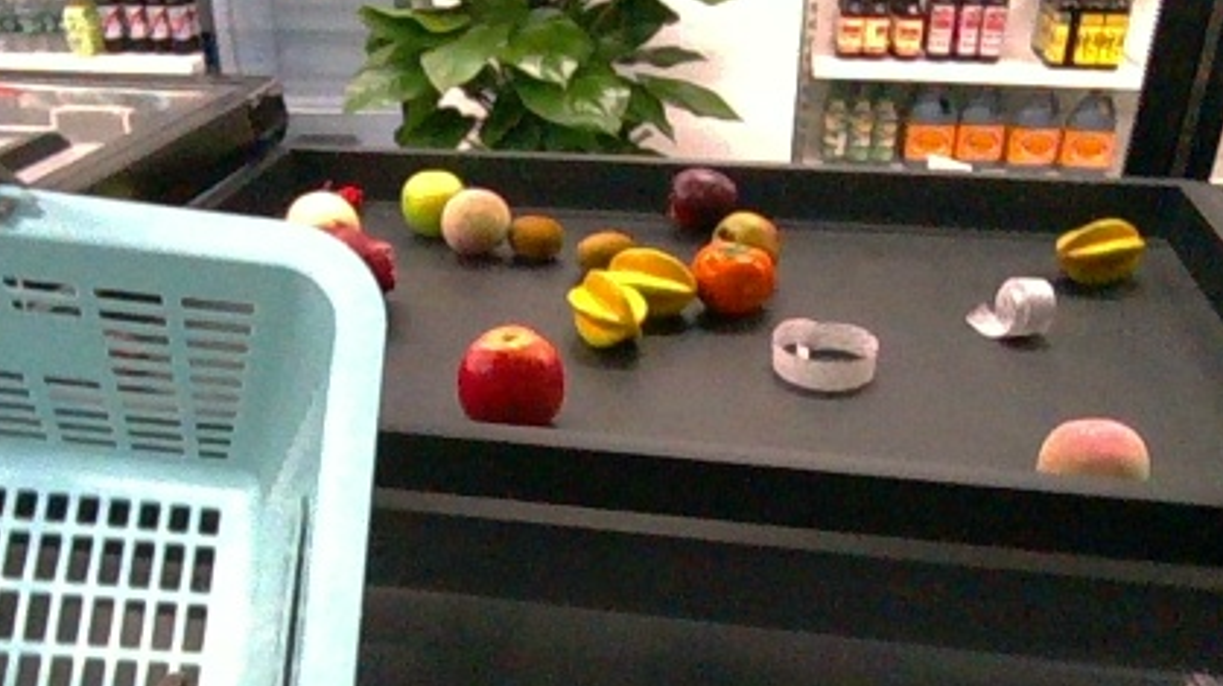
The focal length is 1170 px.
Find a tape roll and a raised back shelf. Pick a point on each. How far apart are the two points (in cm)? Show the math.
Tape roll: pixel (821, 348), depth ≈ 113.1 cm
Raised back shelf: pixel (856, 413), depth ≈ 104.7 cm
Gap across the image ≈ 6.6 cm
Depth gap = 113.1 − 104.7 = 8.4 cm
Distance = √(gap across the image² + depth gap²) = √(6.6² + 8.4²) = 10.7 cm
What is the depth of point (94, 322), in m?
0.428
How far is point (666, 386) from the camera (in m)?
1.096
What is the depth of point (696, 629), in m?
0.787
